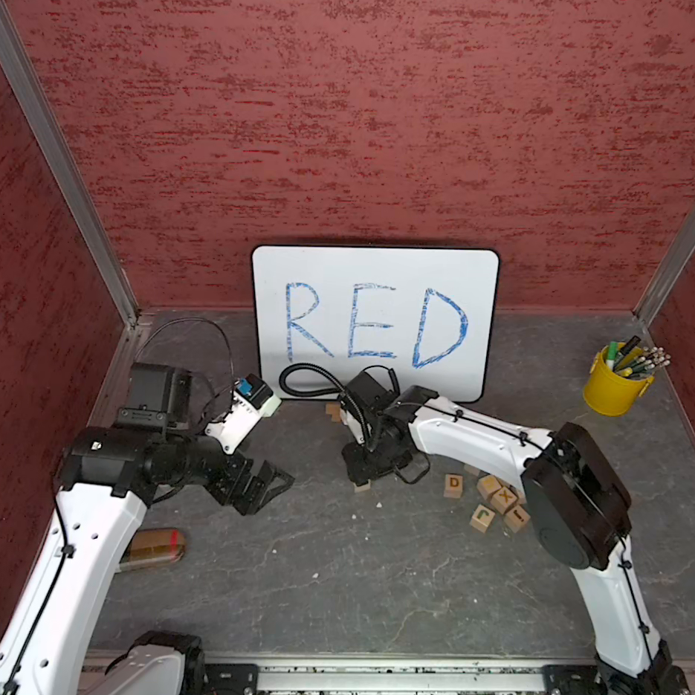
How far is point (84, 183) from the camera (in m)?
1.01
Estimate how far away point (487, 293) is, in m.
0.92
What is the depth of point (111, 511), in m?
0.46
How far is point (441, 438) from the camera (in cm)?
65.2
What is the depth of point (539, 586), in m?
0.86
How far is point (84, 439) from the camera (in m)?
0.49
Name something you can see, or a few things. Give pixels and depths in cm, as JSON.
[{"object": "wooden block green J", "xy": [482, 515], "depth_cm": 90.0}]
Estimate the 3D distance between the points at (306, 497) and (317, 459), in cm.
8.2
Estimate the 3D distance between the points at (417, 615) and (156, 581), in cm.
41.5
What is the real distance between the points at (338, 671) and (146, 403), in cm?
50.6
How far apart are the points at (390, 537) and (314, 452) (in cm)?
21.5
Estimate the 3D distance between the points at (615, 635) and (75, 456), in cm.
60.5
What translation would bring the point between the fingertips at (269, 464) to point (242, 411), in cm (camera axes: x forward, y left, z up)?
-8.7, 1.6, 8.0
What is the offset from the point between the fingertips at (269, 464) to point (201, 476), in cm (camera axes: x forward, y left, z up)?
-11.9, 5.5, 0.9
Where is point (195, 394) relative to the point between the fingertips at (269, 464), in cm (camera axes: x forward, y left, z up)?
-11.8, 6.3, 10.2
